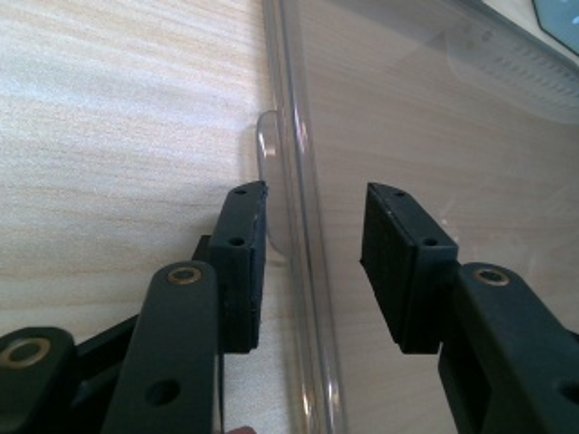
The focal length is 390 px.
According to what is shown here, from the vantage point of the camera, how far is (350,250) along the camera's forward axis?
0.432ft

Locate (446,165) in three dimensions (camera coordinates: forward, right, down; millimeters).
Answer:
(177, 71, -23)

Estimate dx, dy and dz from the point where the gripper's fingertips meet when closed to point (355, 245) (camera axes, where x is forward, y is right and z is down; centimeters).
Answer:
(2.1, 1.2, 0.7)

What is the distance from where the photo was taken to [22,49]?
89mm

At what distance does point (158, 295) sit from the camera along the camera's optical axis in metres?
0.065

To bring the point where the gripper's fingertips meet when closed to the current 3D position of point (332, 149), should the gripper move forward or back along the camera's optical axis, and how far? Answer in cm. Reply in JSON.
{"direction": "forward", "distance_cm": 2.6}

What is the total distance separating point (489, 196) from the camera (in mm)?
193

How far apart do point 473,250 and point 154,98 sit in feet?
0.473

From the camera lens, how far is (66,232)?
8.6 cm

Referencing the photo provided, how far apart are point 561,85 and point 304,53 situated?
0.253 metres

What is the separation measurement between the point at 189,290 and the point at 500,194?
7.23 inches

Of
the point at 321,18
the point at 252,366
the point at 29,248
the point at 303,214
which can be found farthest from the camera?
the point at 321,18

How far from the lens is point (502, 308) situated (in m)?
0.062

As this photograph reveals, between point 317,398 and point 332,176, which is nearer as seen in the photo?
point 317,398

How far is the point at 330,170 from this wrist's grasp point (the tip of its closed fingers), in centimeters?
2.9

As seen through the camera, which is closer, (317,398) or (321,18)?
(317,398)

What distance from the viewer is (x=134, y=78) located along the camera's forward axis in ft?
0.337

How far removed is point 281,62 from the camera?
0.436 feet

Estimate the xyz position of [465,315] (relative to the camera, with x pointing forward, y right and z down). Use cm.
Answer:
(6.5, 2.9, 1.6)

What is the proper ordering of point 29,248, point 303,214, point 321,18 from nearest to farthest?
point 29,248, point 303,214, point 321,18

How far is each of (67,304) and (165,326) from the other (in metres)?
0.037

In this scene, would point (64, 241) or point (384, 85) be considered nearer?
point (64, 241)

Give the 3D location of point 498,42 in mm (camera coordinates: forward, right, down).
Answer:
(242, 130, -108)

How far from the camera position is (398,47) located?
0.176 metres

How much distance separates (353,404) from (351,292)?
34mm

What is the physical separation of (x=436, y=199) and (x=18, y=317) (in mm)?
150

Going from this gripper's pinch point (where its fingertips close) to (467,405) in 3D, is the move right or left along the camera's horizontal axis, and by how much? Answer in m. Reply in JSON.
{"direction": "right", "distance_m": 0.018}
